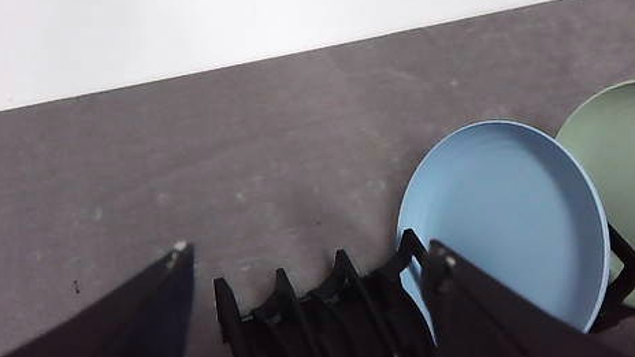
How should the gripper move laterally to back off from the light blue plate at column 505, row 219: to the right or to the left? left
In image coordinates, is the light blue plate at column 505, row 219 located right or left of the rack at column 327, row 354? right
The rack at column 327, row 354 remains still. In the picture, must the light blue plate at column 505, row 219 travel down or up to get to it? down
